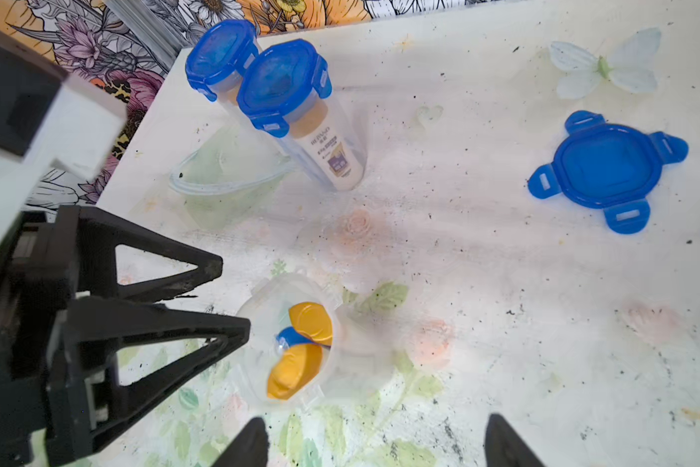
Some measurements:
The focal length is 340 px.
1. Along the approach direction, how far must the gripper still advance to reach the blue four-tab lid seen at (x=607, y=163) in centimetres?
25.0
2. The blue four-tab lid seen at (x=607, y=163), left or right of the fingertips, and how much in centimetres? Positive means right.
21.7
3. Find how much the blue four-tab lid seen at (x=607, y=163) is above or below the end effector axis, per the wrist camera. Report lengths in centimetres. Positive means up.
0.6
